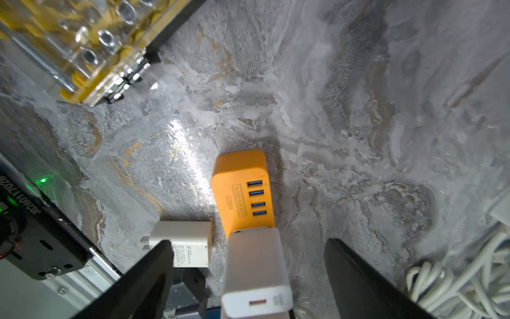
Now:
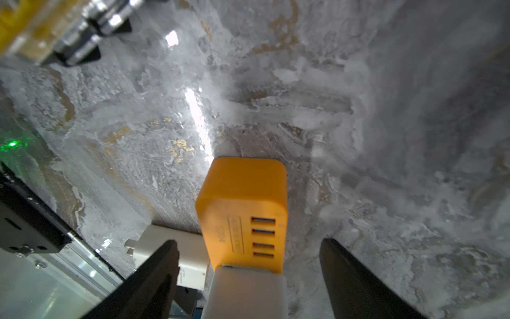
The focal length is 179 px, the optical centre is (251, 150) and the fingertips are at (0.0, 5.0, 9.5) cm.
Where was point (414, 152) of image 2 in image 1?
[322, 120]
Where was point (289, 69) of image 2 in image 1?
[233, 85]
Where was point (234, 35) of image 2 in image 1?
[198, 72]
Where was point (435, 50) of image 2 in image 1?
[306, 61]
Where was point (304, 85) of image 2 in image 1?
[244, 92]
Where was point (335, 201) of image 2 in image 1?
[288, 166]
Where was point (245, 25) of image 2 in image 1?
[203, 66]
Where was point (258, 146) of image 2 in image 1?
[227, 136]
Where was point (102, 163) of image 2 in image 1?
[120, 174]
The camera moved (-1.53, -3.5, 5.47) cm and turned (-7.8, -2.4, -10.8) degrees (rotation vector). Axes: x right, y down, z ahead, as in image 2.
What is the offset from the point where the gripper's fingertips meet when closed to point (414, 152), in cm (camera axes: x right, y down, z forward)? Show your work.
Same point in image 1: (322, 120)
Lens distortion: small
With the camera's turn undone = (322, 120) rotated by (7.8, 2.4, 10.8) degrees = (340, 109)
Disparity in x = 340 - 414 = -74 px
Pixels from centre = 340 - 251 = 89 px
Depth = (focal length × move right - pixels from centre × move ahead) / disparity = (179 × (-1.53) - 89 × 5.47) / (-74) = (-273.87 - 486.83) / (-74) = -760.7 / (-74) = 10.3 cm
Right of the camera = (x - centre x) × depth / focal length = (414 - 251) × 10.3 / 179 = 9.4 cm
Down from the camera = (y - centre y) × depth / focal length = (152 - 150) × 10.3 / 179 = 0.1 cm
From the fingertips = (right, down, depth) - fingertips = (9.4, 0.1, 10.3) - (0.0, 5.0, 9.5) = (9.4, -4.9, 0.8) cm
Between the fingers? no
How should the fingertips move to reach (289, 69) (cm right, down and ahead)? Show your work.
Same point in image 1: (233, 85)
Lens distortion: small
With the camera's turn undone = (233, 85) rotated by (7.8, 2.4, 10.8) degrees = (255, 54)
Disparity in x = 255 - 289 = -34 px
Pixels from centre = 255 - 251 = 4 px
Depth = (focal length × move right - pixels from centre × move ahead) / disparity = (179 × (-1.53) - 4 × 5.47) / (-34) = (-273.87 - 21.88) / (-34) = -295.75 / (-34) = 8.7 cm
Right of the camera ≈ 1.9 cm
Down from the camera ≈ -3.7 cm
From the fingertips = (right, down, depth) - fingertips = (1.9, -3.7, 8.7) - (0.0, 5.0, 9.5) = (1.9, -8.7, -0.8) cm
Between the fingers? no
